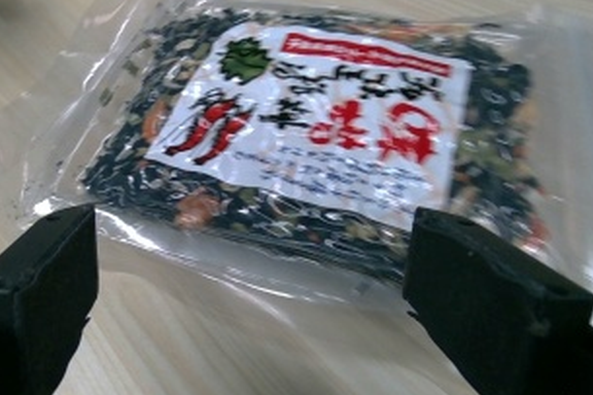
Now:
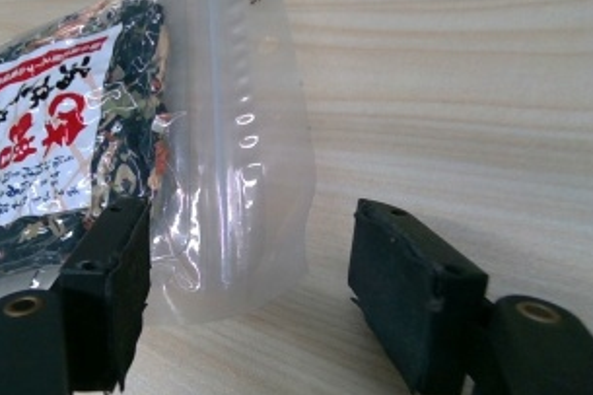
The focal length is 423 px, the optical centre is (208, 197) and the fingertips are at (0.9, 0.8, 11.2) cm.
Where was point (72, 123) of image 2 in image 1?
[422, 143]
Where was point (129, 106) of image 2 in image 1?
[490, 157]
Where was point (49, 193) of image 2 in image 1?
[388, 203]
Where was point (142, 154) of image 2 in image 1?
[511, 216]
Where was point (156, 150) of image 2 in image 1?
[532, 221]
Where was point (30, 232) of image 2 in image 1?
[354, 231]
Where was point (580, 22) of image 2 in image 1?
out of view
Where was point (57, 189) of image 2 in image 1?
[401, 204]
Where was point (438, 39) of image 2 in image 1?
out of view
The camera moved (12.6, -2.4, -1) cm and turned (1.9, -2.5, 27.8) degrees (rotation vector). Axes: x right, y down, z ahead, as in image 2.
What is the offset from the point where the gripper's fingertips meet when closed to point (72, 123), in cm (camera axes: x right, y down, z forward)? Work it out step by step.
Same point in image 1: (422, 143)
Lens distortion: small
Corrected for the turn = (422, 143) rotated by (-1.9, 2.5, -27.8) degrees = (396, 57)
Disparity in x = 396 - 72 = 324 px
Pixels from centre = 396 - 208 = 188 px
Depth = (focal length * move right - pixels from centre * move ahead) / disparity = (423 * 12.6 - 188 * (-1)) / 324 = (5329.8 - (-188)) / 324 = 5517.8 / 324 = 17.0 cm
Right of the camera = (x - centre x) * depth / focal length = (72 - 208) * 17.0 / 423 = -5.5 cm
Down from the camera = (y - centre y) * depth / focal length = (123 - 197) * 17.0 / 423 = -3.0 cm
Offset = (right, down, depth) - fingertips = (-5.5, -3.0, 17.0) - (0.9, 0.8, 11.2) = (-6.4, -3.8, 5.8) cm
Between the fingers? no
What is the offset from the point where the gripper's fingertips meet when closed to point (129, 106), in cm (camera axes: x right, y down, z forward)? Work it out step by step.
Same point in image 1: (490, 157)
Lens distortion: small
Corrected for the turn = (490, 157) rotated by (-1.9, 2.5, -27.8) degrees = (465, 36)
Disparity in x = 465 - 129 = 336 px
Pixels from centre = 465 - 208 = 257 px
Depth = (focal length * move right - pixels from centre * move ahead) / disparity = (423 * 12.6 - 257 * (-1)) / 336 = (5329.8 - (-257)) / 336 = 5586.8 / 336 = 16.6 cm
Right of the camera = (x - centre x) * depth / focal length = (129 - 208) * 16.6 / 423 = -3.1 cm
Down from the camera = (y - centre y) * depth / focal length = (106 - 197) * 16.6 / 423 = -3.6 cm
Offset = (right, down, depth) - fingertips = (-3.1, -3.6, 16.6) - (0.9, 0.8, 11.2) = (-4.0, -4.4, 5.4) cm
Between the fingers? no
